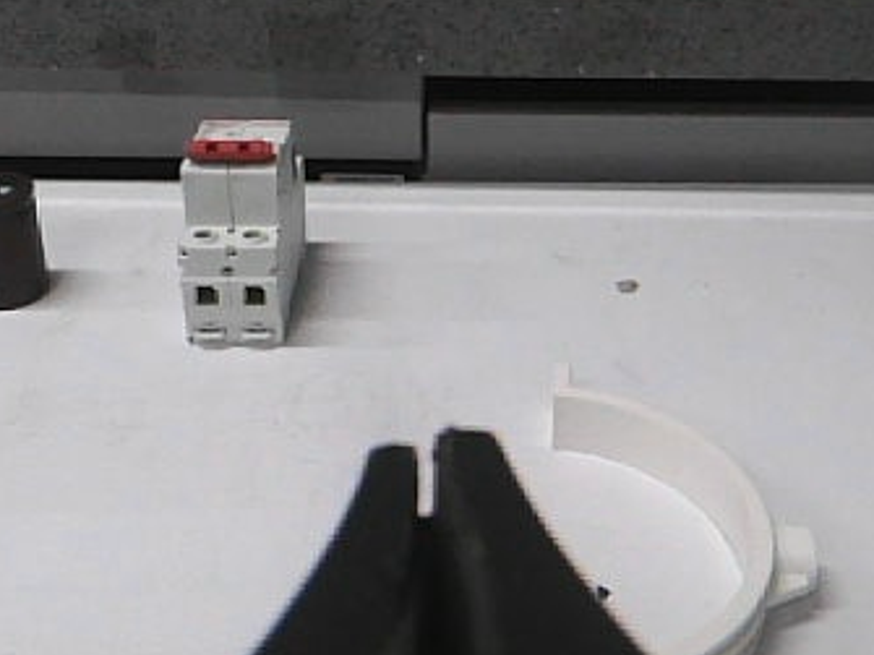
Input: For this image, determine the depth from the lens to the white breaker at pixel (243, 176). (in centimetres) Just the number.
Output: 46.1
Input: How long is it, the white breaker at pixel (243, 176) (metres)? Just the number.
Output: 0.082
